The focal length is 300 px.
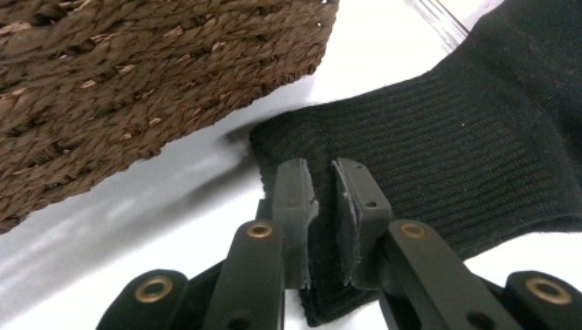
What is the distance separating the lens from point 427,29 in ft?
0.508

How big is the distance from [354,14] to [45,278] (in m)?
0.174

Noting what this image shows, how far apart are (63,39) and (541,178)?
0.477 feet

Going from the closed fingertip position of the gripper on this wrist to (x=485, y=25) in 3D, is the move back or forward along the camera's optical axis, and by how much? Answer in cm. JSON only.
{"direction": "forward", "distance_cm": 2.4}

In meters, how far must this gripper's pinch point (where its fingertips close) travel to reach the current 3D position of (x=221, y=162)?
0.040

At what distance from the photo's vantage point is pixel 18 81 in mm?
67

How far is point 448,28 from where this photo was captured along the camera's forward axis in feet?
0.511

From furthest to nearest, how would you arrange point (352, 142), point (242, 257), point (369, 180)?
point (352, 142) > point (369, 180) > point (242, 257)

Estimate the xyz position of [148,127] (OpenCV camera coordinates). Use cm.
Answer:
(-4.8, -1.2, 10.0)

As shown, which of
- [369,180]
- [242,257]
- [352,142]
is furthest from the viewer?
[352,142]

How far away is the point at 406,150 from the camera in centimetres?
10.7

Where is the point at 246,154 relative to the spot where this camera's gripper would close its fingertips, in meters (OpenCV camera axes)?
(-0.029, -0.011, 0.010)

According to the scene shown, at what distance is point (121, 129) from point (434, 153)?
0.108 metres

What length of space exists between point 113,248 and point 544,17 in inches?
8.08

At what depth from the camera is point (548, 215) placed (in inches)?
3.91

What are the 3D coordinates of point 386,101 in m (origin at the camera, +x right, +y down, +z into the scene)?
(0.038, -0.025, 0.118)

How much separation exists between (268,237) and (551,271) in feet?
0.409

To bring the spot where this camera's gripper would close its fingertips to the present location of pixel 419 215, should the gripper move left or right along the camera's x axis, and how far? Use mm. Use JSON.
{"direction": "right", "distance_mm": 31}

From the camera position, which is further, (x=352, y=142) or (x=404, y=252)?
(x=352, y=142)

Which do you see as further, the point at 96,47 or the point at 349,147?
the point at 349,147

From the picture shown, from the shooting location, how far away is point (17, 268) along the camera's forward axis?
10.0 cm

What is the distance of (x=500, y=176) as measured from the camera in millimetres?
105

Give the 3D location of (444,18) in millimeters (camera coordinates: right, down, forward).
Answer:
(82, -78, 158)

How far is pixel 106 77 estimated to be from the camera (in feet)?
0.257

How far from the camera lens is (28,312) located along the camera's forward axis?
0.316 feet

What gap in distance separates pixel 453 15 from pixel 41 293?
22.0cm

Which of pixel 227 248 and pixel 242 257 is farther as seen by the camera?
pixel 227 248
